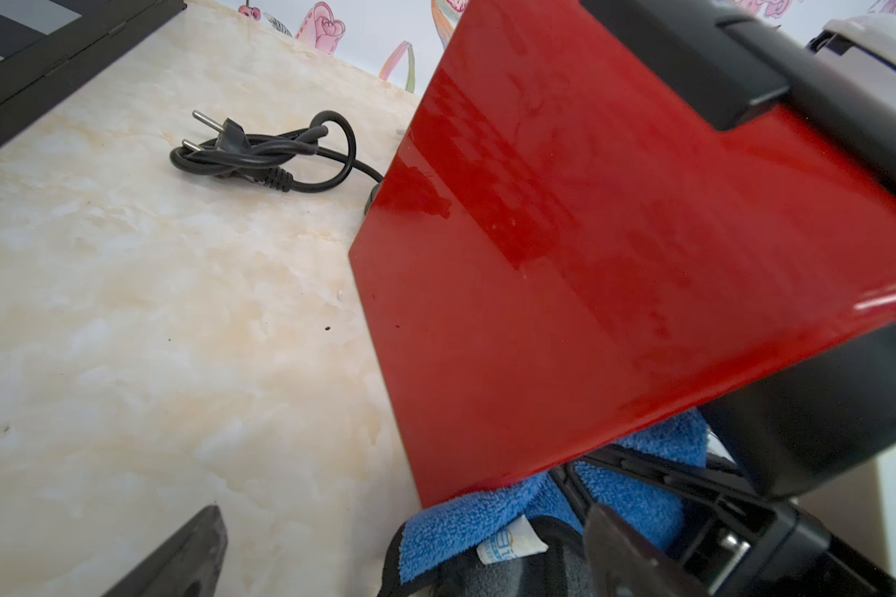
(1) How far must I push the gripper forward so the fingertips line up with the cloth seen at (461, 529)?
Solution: Something like 3.5 centimeters.
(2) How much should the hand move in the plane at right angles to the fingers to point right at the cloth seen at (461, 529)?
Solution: Approximately 2.2 centimeters right and 5.2 centimeters down.
